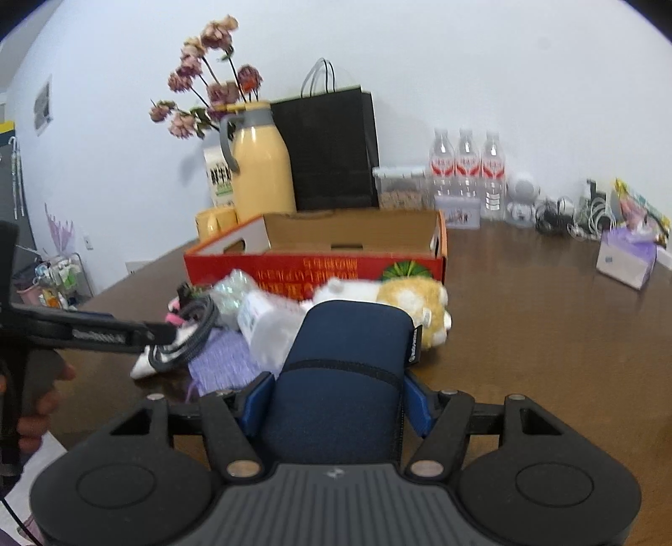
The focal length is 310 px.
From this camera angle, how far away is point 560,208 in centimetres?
56.6

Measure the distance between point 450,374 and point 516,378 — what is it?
59mm

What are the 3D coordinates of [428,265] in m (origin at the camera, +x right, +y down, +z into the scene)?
(0.087, -0.037, 0.289)

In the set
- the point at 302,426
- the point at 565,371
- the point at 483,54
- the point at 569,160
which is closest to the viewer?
the point at 302,426

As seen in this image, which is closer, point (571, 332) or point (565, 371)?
point (565, 371)

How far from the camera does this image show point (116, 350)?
0.165 meters

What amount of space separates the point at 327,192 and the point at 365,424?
679mm

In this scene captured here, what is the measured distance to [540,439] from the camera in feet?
0.192

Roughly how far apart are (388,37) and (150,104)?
871 mm

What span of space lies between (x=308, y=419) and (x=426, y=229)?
44.5 centimetres

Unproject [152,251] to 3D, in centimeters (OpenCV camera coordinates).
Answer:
(-79.5, -22.3, 116.3)

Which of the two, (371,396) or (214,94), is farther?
(214,94)

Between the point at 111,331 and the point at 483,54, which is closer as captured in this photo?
the point at 111,331

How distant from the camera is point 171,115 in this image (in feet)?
2.736

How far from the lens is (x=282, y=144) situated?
60.7 cm

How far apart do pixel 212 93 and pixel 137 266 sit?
3.226 ft

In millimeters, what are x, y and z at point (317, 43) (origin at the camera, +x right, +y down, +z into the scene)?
(-53, -690, 612)

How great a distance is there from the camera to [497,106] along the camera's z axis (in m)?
0.567

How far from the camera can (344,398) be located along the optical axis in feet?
0.357

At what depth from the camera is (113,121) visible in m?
0.911

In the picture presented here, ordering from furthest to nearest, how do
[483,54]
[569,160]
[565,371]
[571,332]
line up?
[569,160] > [483,54] > [571,332] > [565,371]

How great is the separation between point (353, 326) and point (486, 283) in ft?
1.032

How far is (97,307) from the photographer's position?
44.1 cm
